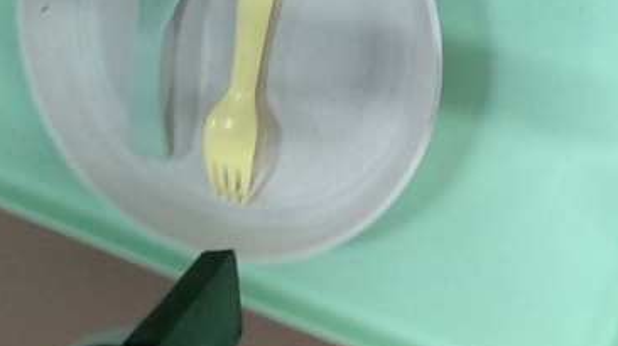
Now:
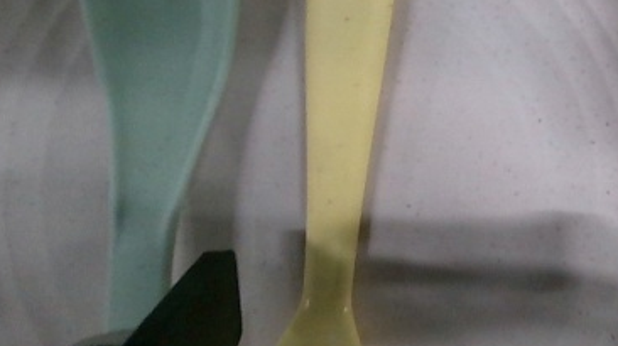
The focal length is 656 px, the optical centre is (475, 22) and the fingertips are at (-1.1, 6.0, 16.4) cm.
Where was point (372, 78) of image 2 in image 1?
out of view
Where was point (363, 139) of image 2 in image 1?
out of view
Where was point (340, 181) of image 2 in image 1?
[254, 16]
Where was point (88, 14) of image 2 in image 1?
out of view
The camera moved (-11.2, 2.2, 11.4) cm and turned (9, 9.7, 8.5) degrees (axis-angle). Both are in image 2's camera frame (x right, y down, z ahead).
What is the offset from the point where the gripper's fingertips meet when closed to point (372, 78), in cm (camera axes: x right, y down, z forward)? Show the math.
Same point in image 1: out of view, so can't triangulate
Depth ≈ 15.4 cm
Right of the camera = (x - centre x) · depth / focal length = (372 - 475) · 15.4 / 656 = -2.4 cm
Down from the camera = (y - centre y) · depth / focal length = (78 - 22) · 15.4 / 656 = 1.3 cm
From the fingertips = (right, down, depth) - fingertips = (-2.4, 1.3, 15.4) - (-1.1, 6.0, 16.4) = (-1.3, -4.7, -1.0) cm
Between the fingers? no
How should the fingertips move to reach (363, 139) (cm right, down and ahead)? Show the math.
Same point in image 1: out of view, so can't triangulate
Depth ≈ 15.6 cm
Right of the camera = (x - centre x) · depth / focal length = (363 - 475) · 15.6 / 656 = -2.7 cm
Down from the camera = (y - centre y) · depth / focal length = (139 - 22) · 15.6 / 656 = 2.8 cm
From the fingertips = (right, down, depth) - fingertips = (-2.7, 2.8, 15.6) - (-1.1, 6.0, 16.4) = (-1.6, -3.2, -0.8) cm
Between the fingers? no
